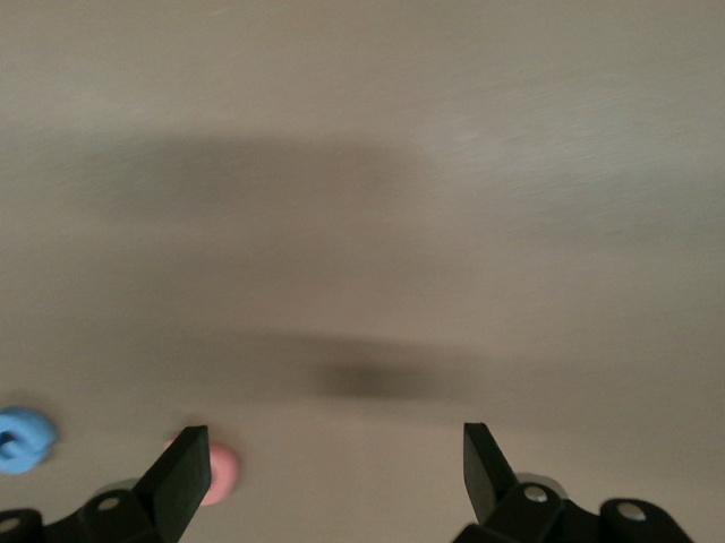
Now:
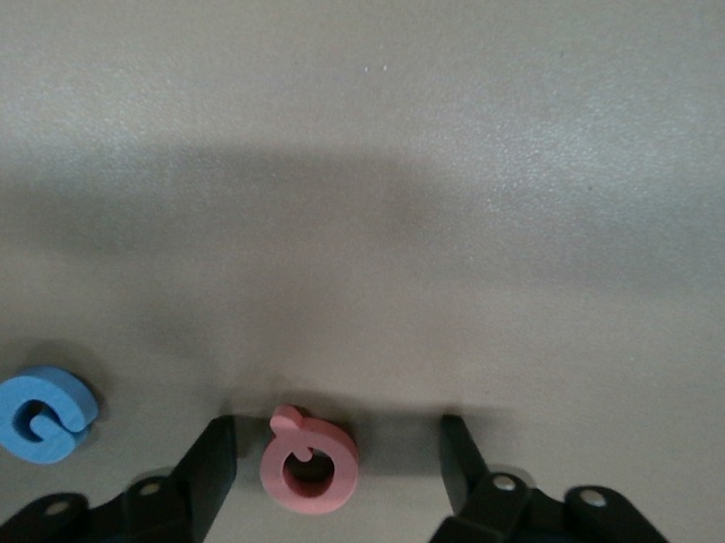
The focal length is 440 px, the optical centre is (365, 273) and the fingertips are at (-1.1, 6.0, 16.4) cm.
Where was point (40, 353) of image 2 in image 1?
[9, 397]
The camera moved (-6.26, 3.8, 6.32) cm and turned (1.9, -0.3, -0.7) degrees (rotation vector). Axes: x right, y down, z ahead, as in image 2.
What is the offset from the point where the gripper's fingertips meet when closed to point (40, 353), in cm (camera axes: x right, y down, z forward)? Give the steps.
In image 1: (9, 397)
Lens distortion: small
With the camera's turn undone = (9, 397) rotated by (-1.9, 0.3, 0.7) degrees = (8, 408)
Disparity in y = 408 - 353 = 55 px
Pixels from centre = 408 - 273 = 135 px
Depth = (focal length × move down - pixels from centre × move ahead) / disparity = (440 × 3.8 - 135 × 6.32) / 55 = (1672 - 853.2) / 55 = 818.8 / 55 = 14.9 cm
Right of the camera ≈ -11.2 cm
Down from the camera ≈ 2.8 cm
Offset = (right, down, depth) - fingertips = (-11.2, 2.8, 14.9) - (-1.1, 6.0, 16.4) = (-10.1, -3.2, -1.5) cm
Between the fingers? no
